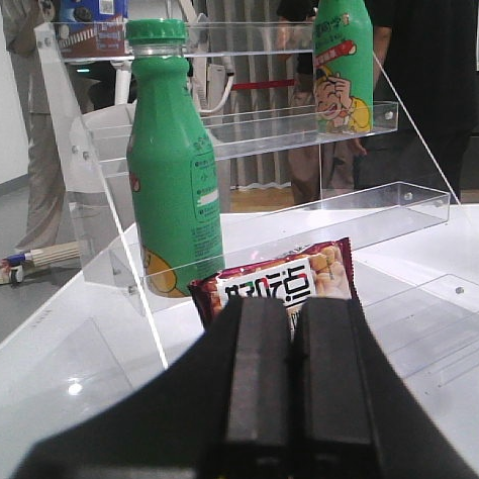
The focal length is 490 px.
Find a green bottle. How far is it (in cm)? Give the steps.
Location: (171, 159)
Opposite edges: (127, 162), (213, 151)
Span in pixels = sqrt((213 - 127)^2 + (162 - 151)^2) = 87 px
Real span: about 6.3 cm
Depth = focal length * real span / span in pixels = 490 * 6.3 / 87 = 35.5 cm
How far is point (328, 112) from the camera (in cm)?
54.4
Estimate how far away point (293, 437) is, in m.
0.07
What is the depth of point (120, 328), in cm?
55.3
